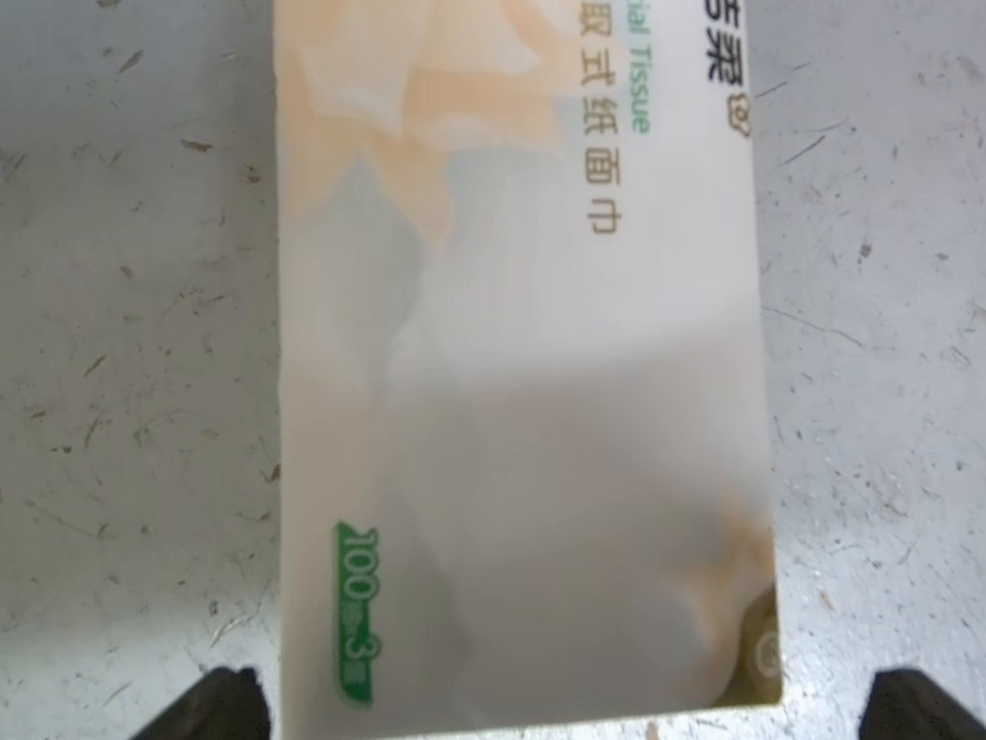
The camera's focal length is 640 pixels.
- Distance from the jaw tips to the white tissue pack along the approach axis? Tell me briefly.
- Looks like 1.2 in.
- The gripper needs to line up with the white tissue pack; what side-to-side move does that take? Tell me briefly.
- 0.3 in to the left, roughly.
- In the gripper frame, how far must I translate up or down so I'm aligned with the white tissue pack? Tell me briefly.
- I'd say 1.5 in up.
